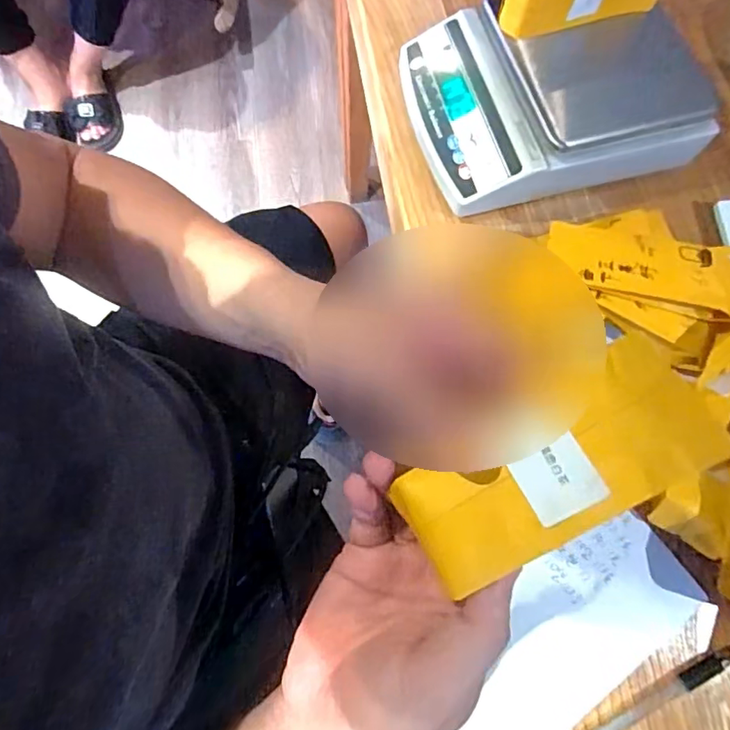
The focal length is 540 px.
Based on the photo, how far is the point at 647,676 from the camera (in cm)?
41.6

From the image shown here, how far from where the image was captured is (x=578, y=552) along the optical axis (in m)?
0.427

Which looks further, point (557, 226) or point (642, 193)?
point (642, 193)

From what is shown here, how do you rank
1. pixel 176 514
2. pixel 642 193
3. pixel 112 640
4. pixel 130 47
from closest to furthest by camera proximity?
pixel 112 640 → pixel 176 514 → pixel 642 193 → pixel 130 47

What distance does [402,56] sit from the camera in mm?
505

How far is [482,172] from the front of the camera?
0.457 m

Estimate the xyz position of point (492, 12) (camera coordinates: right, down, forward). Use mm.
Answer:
(116, -322, 454)

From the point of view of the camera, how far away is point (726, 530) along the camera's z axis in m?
0.405

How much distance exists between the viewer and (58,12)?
3.900ft

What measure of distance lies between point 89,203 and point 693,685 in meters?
0.525

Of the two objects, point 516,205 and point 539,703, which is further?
point 516,205

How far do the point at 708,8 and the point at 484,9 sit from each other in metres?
0.286

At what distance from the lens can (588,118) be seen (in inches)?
16.99

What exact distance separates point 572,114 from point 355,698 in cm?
43.6

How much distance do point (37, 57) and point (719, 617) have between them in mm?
1543

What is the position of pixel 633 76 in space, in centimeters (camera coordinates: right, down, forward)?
(22.8, -24.8, 43.6)

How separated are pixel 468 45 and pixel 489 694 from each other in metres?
0.532

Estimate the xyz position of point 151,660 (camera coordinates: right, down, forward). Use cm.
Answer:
(-12.4, 16.7, 33.2)

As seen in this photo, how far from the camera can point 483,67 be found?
0.468m

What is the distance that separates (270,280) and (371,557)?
0.501ft

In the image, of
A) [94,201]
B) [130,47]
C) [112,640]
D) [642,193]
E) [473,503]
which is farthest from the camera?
[130,47]

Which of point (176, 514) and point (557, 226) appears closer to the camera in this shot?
point (176, 514)

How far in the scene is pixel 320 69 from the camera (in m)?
1.392
